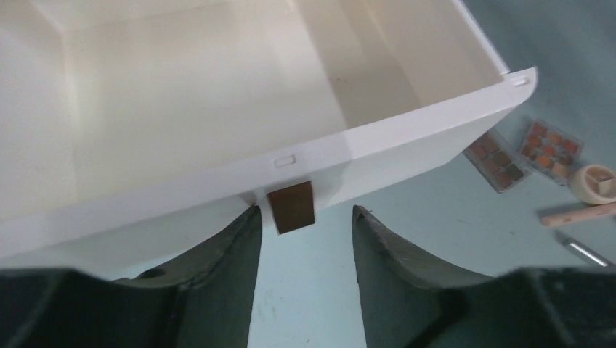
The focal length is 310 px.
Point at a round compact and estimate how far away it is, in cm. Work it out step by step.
Pixel: (593, 183)
Endpoints: (592, 164), (592, 204)
Apparent size = 204 − 164 = 40 px
Actual size ≈ 4.9 cm
Distance from the camera = focal length × actual size ÷ apparent size = 310 × 4.9 ÷ 40 = 38.0 cm
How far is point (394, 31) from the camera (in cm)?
22.1
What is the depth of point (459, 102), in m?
0.142
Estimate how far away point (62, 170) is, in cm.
17.6
